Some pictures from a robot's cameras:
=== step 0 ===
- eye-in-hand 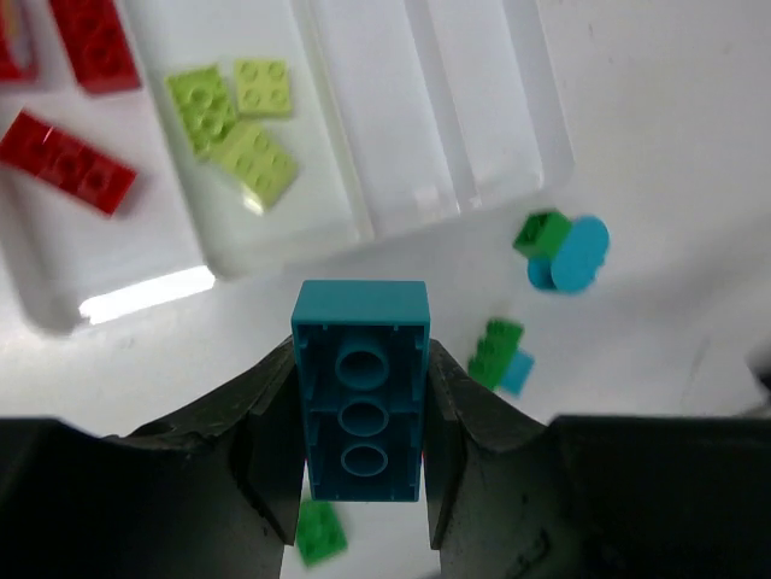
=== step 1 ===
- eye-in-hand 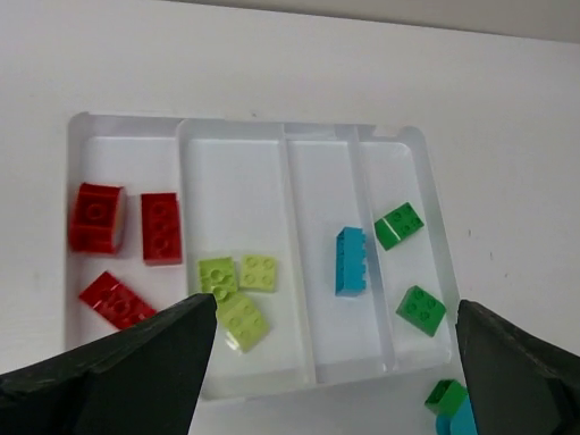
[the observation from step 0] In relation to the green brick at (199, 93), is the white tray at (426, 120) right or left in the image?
right
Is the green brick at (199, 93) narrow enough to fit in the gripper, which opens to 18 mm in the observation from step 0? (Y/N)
N
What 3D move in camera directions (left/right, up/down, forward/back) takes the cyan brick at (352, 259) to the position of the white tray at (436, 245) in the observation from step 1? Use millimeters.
right 93, then up 15, then forward 61
